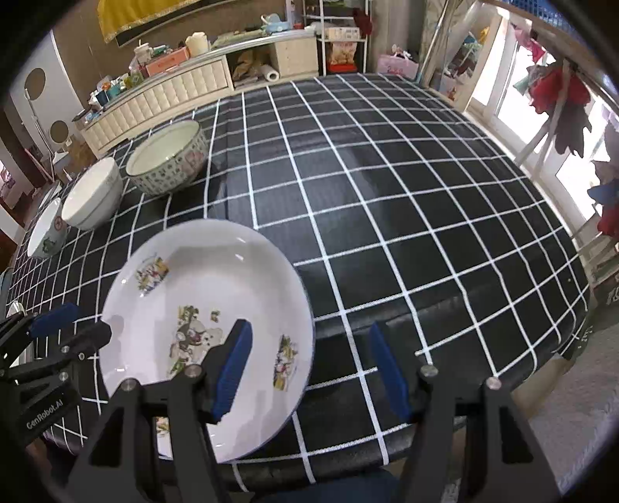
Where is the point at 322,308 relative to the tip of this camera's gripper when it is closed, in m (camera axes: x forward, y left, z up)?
(0.043, -0.007, 0.003)

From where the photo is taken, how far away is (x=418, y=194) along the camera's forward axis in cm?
21.9

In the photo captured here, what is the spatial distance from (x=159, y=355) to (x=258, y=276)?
0.11 m

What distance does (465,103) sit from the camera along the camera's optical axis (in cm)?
103.9

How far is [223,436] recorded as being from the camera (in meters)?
0.11

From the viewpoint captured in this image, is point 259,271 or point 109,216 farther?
point 109,216

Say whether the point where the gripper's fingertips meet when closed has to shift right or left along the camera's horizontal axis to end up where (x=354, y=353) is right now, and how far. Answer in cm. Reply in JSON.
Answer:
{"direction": "right", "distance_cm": 3.0}

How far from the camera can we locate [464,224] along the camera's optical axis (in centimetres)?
19.9

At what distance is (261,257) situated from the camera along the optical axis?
0.16 meters

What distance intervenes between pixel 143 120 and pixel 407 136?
5.583 feet

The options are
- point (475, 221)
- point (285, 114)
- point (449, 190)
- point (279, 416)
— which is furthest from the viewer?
point (285, 114)

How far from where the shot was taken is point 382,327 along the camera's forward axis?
0.324 feet

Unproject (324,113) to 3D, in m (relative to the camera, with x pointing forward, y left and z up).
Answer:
(0.304, -0.021, 0.223)

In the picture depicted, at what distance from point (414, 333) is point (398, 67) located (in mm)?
1720

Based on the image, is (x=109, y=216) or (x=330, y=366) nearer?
(x=330, y=366)

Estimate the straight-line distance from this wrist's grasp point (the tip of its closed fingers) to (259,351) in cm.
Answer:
4.9

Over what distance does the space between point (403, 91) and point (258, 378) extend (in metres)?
0.52

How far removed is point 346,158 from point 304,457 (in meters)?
0.28

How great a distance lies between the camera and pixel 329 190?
0.23m

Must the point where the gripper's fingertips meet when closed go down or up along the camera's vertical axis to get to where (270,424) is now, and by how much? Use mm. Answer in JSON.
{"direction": "down", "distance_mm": 55}

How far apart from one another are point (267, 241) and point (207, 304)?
0.230 feet

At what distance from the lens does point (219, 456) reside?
97 mm

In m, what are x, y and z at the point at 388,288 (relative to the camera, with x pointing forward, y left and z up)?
(0.176, -0.060, -0.020)

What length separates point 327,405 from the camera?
137mm

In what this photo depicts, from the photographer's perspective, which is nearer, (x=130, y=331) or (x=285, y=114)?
(x=130, y=331)

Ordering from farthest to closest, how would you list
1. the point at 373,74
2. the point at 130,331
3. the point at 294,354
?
the point at 373,74, the point at 130,331, the point at 294,354

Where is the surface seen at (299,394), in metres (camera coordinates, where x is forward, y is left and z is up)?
(0.112, 0.006, -0.070)
